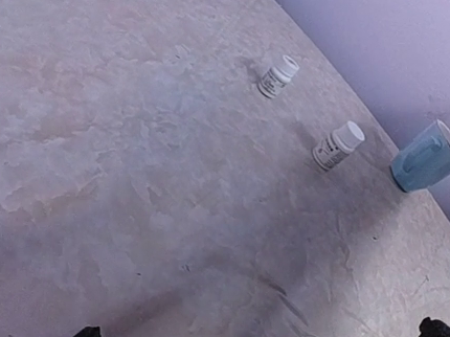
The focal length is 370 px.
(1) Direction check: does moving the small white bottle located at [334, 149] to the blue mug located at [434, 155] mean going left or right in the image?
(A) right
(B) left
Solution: (A) right
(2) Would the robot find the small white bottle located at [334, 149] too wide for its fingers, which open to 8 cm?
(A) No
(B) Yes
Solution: (A) No
